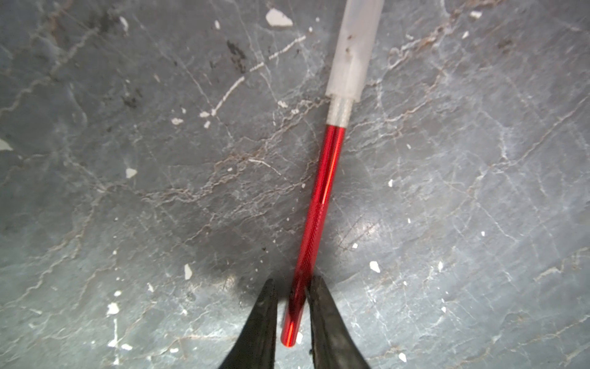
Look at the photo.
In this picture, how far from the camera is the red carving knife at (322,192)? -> about 78 millimetres
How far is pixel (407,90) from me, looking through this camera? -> about 77 millimetres
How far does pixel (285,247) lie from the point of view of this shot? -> about 88 millimetres
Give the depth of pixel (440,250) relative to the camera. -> about 95 millimetres
